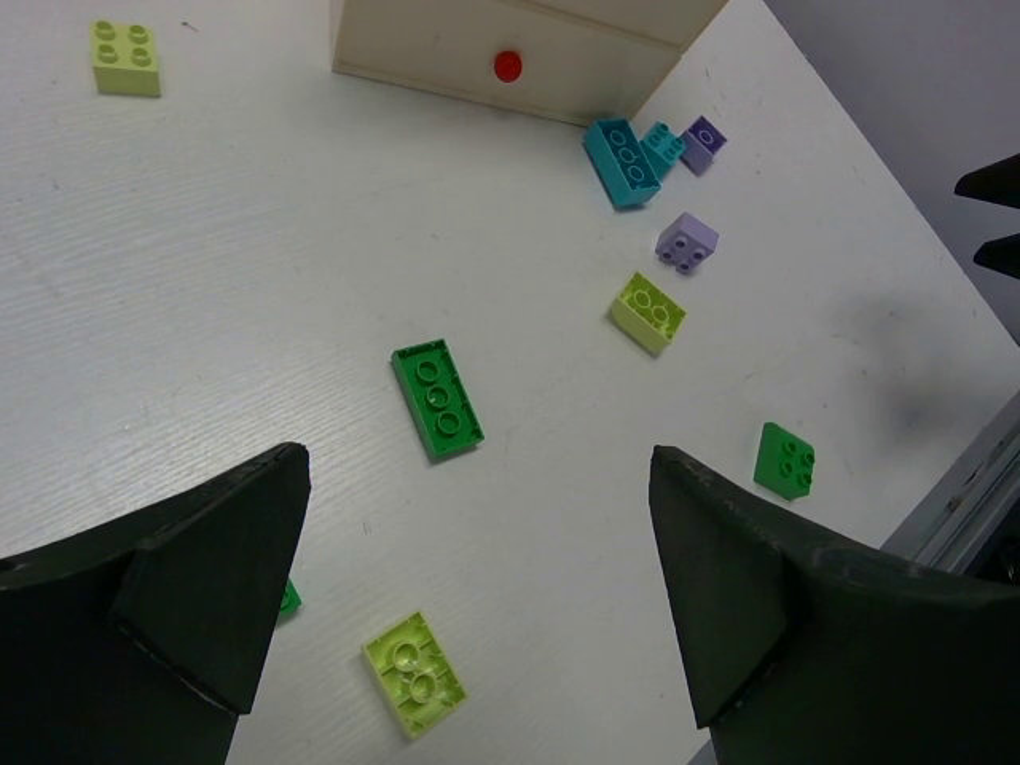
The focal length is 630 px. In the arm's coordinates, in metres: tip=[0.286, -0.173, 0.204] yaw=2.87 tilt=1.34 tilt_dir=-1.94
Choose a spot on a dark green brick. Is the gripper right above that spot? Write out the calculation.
Dark green brick: at (437, 399)
Spot straight below the gripper: (341, 571)
Offset right in the picture ≈ 0.042 m
Offset up in the picture ≈ 0.096 m
Picture right, in the arm's axes = (cos(yaw), sin(yaw)) = (cos(2.87), sin(2.87)) = (-0.963, 0.268)
Picture up, in the arm's axes = (-sin(yaw), cos(yaw)) = (-0.268, -0.963)
Move = offset right × picture right + offset up × picture up = 0.042 × (-0.963, 0.268) + 0.096 × (-0.268, -0.963) = (-0.066, -0.081) m
New position = tip + move = (0.286, -0.173) + (-0.066, -0.081) = (0.220, -0.254) m
Distance to move = √((-0.066)² + (-0.081)²) = 0.104 m
Lined up (within 0.02 m)? 0.104 ≥ 0.02, so no
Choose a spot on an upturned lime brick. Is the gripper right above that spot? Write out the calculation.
Upturned lime brick: at (415, 673)
Spot straight below the gripper: (341, 571)
Offset right in the picture ≈ 0.036 m
Offset up in the picture ≈ -0.046 m
Picture right, in the arm's axes = (cos(yaw), sin(yaw)) = (cos(2.87), sin(2.87)) = (-0.963, 0.268)
Picture up, in the arm's axes = (-sin(yaw), cos(yaw)) = (-0.268, -0.963)
Move = offset right × picture right + offset up × picture up = 0.036 × (-0.963, 0.268) + (-0.046) × (-0.268, -0.963) = (-0.022, 0.054) m
New position = tip + move = (0.286, -0.173) + (-0.022, 0.054) = (0.264, -0.119) m
Distance to move = √((-0.022)² + 0.054²) = 0.058 m
Lined up (within 0.02 m)? 0.058 ≥ 0.02, so no
